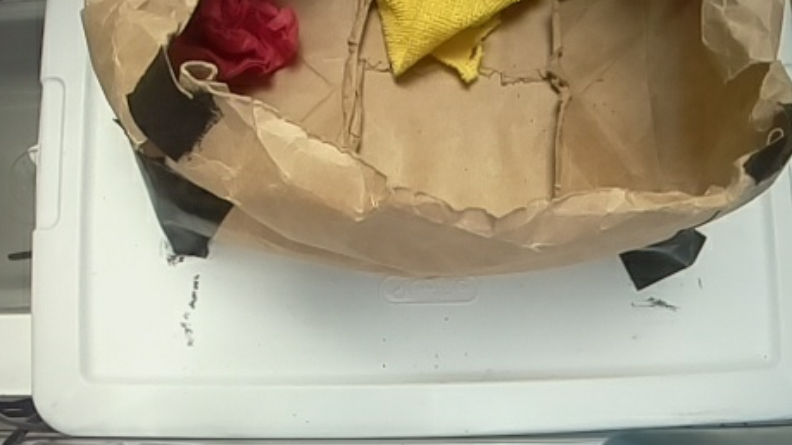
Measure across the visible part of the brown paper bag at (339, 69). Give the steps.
Physical span ≈ 24.8 cm
Edge pixels: (95, 69), (782, 69)
Span in the image = 782 - 95 = 687 px
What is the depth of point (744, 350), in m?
0.29
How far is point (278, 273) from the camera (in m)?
0.30
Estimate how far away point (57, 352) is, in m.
0.30
